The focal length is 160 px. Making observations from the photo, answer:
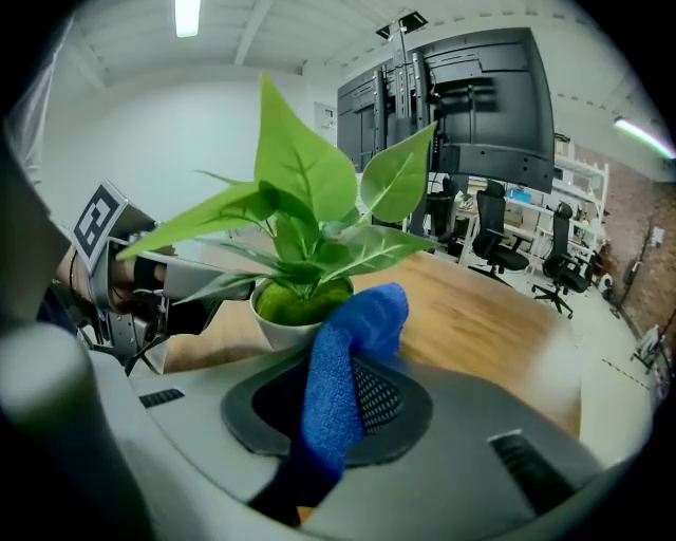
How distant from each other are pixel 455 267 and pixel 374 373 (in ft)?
1.283

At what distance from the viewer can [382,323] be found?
0.362 feet

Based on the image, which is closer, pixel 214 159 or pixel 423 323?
pixel 423 323

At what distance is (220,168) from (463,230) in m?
2.976

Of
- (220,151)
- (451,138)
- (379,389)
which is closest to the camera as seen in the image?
(379,389)

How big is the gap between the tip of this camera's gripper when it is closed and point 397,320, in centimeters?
5.7

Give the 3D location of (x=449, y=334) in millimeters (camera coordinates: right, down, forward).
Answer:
(153, 88, 180)

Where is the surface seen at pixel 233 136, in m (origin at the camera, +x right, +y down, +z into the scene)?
(-1.168, -1.519, 1.321)

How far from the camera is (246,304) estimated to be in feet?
0.825

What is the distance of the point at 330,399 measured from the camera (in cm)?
6.6

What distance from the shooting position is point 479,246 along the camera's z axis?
133.5 cm

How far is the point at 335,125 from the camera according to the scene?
1.832m

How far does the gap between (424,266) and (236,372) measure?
396mm

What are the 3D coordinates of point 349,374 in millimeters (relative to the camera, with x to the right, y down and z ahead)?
(7, 58, 79)

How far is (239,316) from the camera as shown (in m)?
0.227

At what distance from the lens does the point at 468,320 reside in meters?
0.195

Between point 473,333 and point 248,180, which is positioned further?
point 248,180

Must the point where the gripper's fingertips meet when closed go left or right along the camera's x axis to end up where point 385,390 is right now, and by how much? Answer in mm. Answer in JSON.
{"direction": "right", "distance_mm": 29}

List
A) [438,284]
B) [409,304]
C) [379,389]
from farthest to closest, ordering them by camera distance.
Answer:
[438,284], [409,304], [379,389]

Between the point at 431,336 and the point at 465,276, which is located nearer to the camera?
the point at 431,336

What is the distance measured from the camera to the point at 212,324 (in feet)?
0.678

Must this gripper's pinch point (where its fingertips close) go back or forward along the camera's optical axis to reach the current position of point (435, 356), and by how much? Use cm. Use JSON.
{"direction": "forward", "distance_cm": 4.9}

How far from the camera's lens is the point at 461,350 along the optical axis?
0.156m

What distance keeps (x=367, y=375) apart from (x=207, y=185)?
219.1 centimetres

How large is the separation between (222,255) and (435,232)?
1.830m

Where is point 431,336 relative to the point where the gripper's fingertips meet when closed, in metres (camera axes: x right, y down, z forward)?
(0.132, 0.035, 0.076)

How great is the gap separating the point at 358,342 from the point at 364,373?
0.085ft
